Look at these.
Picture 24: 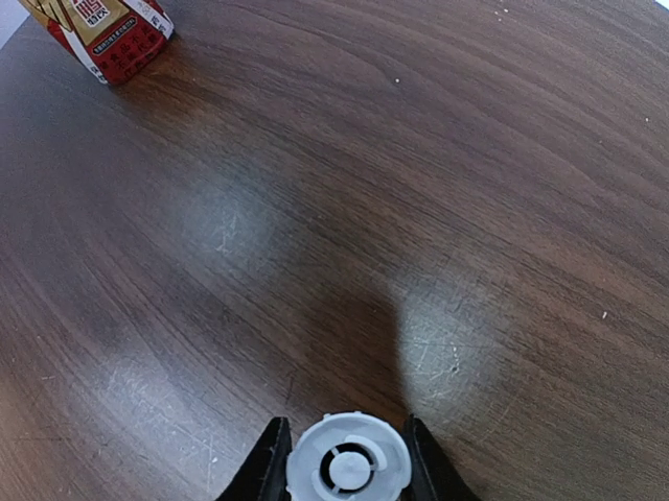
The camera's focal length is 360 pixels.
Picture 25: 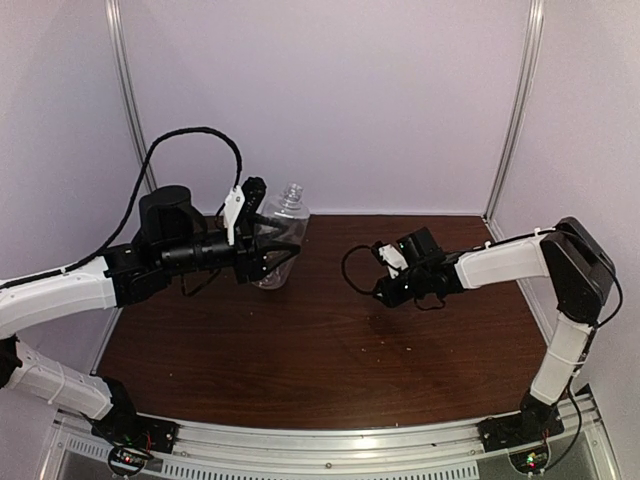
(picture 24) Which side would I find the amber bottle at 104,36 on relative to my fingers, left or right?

left

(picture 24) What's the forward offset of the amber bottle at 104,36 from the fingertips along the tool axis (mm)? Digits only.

139

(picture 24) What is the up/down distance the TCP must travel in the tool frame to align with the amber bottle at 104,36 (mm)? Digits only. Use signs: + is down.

-144

